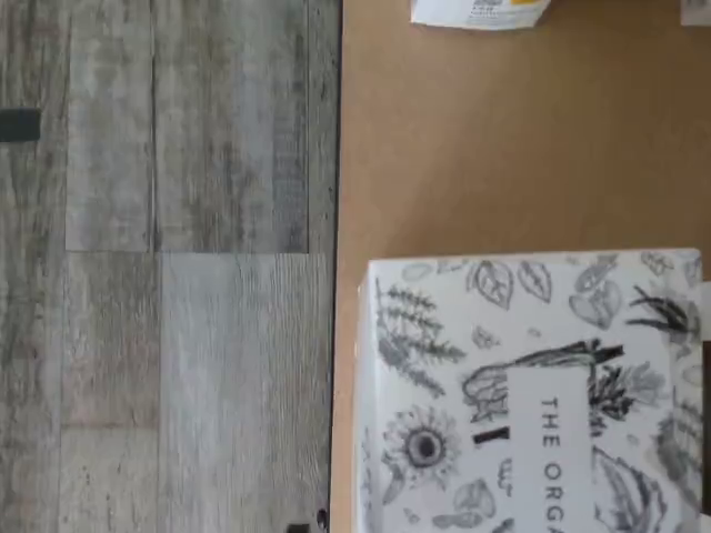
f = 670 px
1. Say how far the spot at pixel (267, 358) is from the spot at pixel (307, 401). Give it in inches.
About 1.3 in
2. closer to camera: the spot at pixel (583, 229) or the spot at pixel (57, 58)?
The spot at pixel (583, 229)
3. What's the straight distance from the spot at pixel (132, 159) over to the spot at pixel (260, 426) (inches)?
About 6.6 in
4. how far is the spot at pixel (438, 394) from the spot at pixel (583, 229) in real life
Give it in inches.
About 8.3 in
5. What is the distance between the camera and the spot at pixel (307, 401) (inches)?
About 14.9 in
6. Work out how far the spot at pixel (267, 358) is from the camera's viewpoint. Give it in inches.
About 14.9 in
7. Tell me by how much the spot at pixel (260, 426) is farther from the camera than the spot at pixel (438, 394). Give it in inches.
About 9.9 in
